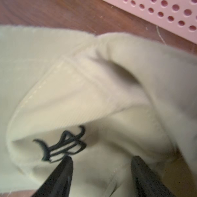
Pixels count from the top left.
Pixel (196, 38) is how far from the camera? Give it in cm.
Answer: About 14.8 cm from the camera.
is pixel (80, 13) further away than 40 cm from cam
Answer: no
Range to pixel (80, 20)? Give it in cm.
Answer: Pixel (80, 20) sits about 21.3 cm away.
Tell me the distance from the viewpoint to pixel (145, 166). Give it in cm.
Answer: Somewhere near 7.2 cm.
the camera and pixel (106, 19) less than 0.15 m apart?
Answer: no
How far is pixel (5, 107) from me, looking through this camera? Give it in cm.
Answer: 8.1 cm, roughly.
